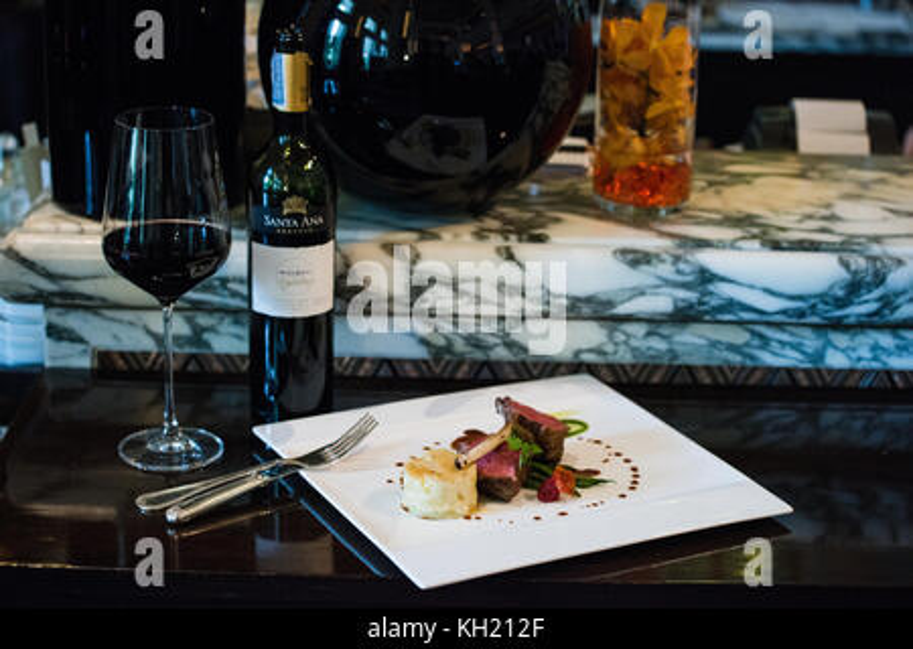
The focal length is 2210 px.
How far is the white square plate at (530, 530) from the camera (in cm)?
158.1
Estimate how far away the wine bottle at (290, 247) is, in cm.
162.4
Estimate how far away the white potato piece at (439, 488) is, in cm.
152.5
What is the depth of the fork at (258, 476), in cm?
158.6
